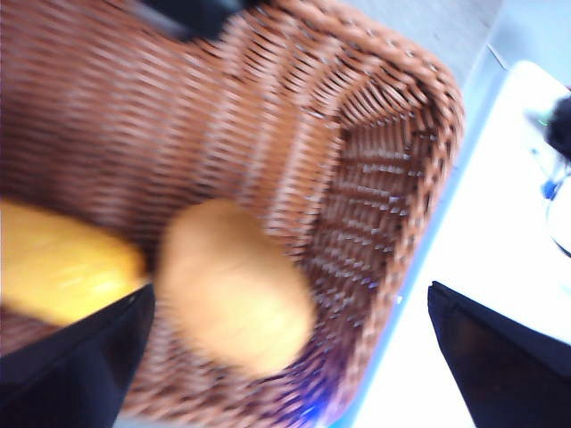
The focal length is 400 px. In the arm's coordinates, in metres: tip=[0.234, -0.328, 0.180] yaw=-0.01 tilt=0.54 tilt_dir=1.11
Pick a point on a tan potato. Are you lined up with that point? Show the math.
Tan potato: at (233, 285)
Going straight down, the gripper lands at: (254, 285)
Offset right in the picture: about -0.011 m
Offset up in the picture: about 0.001 m
Picture right, in the arm's axes = (cos(yaw), sin(yaw)) = (cos(-0.01), sin(-0.01)) = (1.000, -0.010)
Picture up, in the arm's axes = (-sin(yaw), cos(yaw)) = (0.010, 1.000)
Move = offset right * picture right + offset up * picture up = -0.011 * (1.000, -0.010) + 0.001 * (0.010, 1.000) = (-0.011, 0.001) m
Target = tip + move = (0.234, -0.328) + (-0.011, 0.001) = (0.223, -0.327) m
Length of the move = sqrt((-0.011)^2 + 0.001^2) = 0.011 m
Lined up (within 0.02 m)? 0.011 < 0.02, so yes
